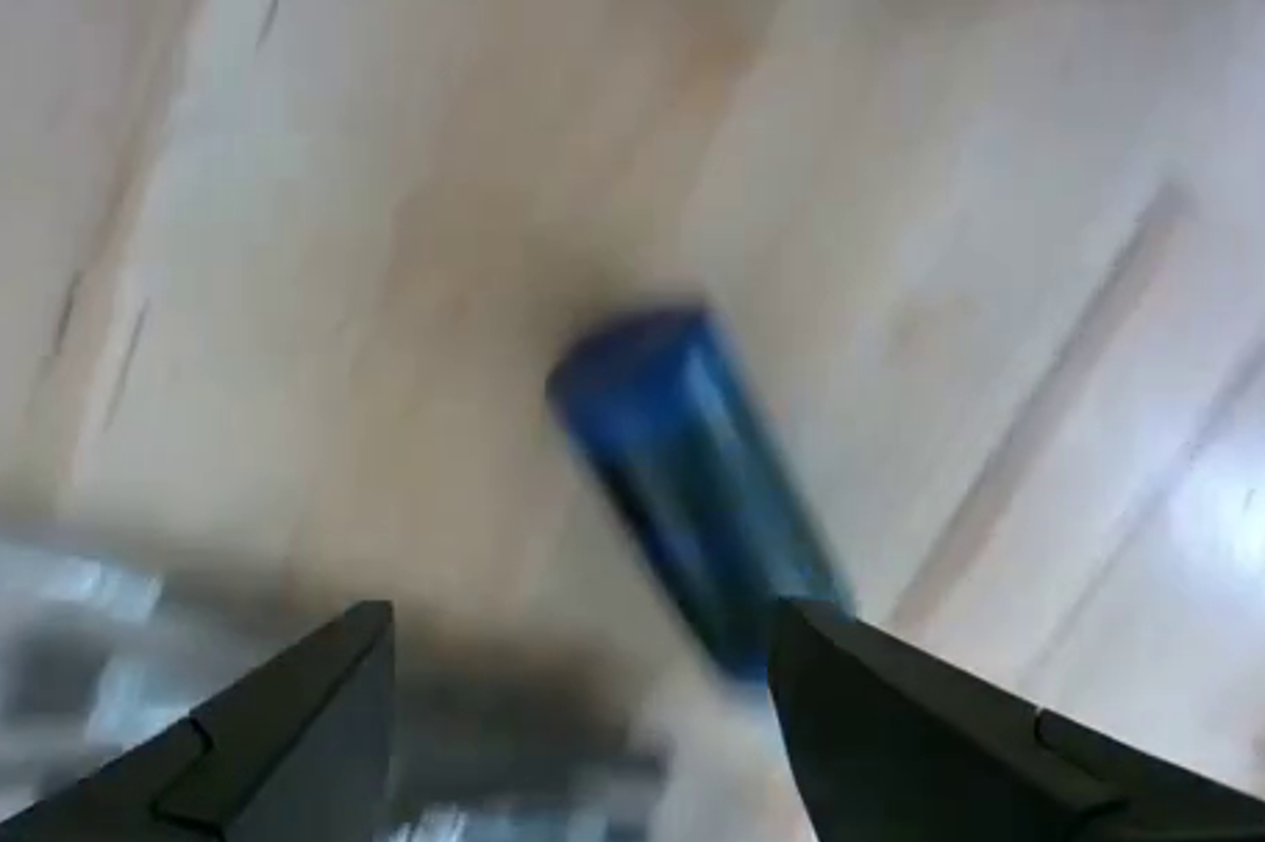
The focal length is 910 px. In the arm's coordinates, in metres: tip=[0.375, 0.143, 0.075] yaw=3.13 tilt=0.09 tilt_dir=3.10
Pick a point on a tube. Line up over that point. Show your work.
Tube: at (696, 529)
Going straight down, the gripper lands at: (535, 446)
Gap right in the image ≈ 0.026 m
Gap up in the image ≈ -0.007 m
Image right, in the arm's axes = (cos(yaw), sin(yaw)) = (cos(3.13), sin(3.13)) = (-1.000, 0.012)
Image up, in the arm's axes = (-sin(yaw), cos(yaw)) = (-0.012, -1.000)
Move = gap right × image right + gap up × image up = 0.026 × (-1.000, 0.012) + (-0.007) × (-0.012, -1.000) = (-0.026, 0.007) m
Target = tip + move = (0.375, 0.143) + (-0.026, 0.007) = (0.349, 0.150) m
Length of the move = √((-0.026)² + 0.007²) = 0.027 m
Lined up already (within 0.02 m)? 0.027 ≥ 0.02, so no
